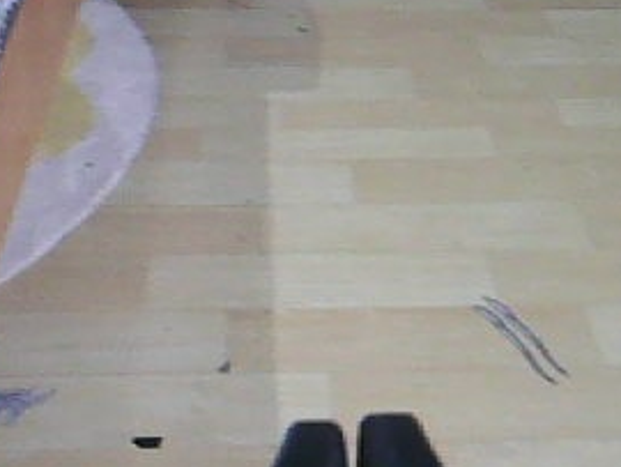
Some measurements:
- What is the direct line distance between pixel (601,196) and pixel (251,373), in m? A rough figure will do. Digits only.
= 0.69
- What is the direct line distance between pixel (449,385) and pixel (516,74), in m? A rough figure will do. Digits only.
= 0.88
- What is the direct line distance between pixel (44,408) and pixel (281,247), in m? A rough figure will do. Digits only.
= 0.44
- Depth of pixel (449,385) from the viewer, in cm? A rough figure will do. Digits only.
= 145
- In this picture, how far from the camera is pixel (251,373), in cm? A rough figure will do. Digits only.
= 146
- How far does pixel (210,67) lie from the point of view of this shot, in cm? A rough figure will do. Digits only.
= 214
